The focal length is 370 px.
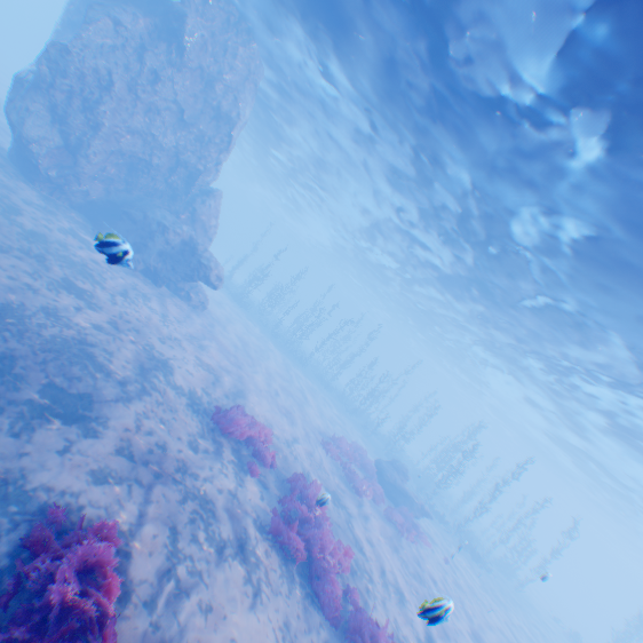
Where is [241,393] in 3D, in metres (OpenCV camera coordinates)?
(-3.46, 3.08, 15.59)

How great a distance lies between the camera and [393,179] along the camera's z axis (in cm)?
1985

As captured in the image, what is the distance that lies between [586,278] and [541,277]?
7.59 feet

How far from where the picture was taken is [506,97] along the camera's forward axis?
10.5 metres

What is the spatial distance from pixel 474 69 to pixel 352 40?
5313 millimetres

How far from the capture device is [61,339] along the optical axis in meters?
8.66

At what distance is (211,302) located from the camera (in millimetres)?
25816

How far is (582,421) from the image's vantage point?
27.7 metres

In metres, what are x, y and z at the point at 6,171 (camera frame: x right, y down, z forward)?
(-12.86, -6.11, 14.42)

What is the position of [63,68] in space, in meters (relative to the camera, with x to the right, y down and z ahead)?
(-10.39, -10.16, 14.33)

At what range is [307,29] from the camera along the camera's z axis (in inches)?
591

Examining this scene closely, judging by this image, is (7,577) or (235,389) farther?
(235,389)

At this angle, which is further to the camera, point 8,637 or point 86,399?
point 86,399

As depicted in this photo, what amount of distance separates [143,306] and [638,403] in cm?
2386

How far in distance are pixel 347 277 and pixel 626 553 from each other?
225 ft

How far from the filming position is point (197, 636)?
5.35 meters

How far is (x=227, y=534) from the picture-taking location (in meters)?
7.65

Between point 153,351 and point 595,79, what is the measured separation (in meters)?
13.8

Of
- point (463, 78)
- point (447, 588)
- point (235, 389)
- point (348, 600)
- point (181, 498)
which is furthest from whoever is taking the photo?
point (447, 588)

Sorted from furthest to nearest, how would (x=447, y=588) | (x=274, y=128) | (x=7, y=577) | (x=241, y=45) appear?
(x=274, y=128) → (x=241, y=45) → (x=447, y=588) → (x=7, y=577)

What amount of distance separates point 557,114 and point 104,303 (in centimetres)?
1434

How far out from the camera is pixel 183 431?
9.49 meters
